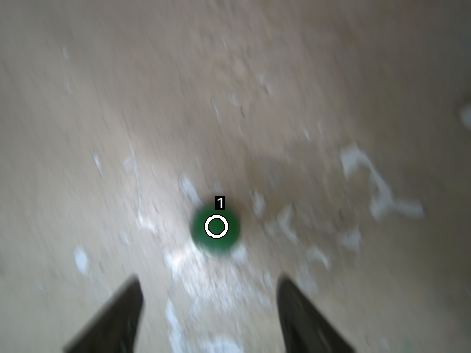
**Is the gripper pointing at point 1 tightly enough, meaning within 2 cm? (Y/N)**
Y.

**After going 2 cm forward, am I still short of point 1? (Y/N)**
Y.

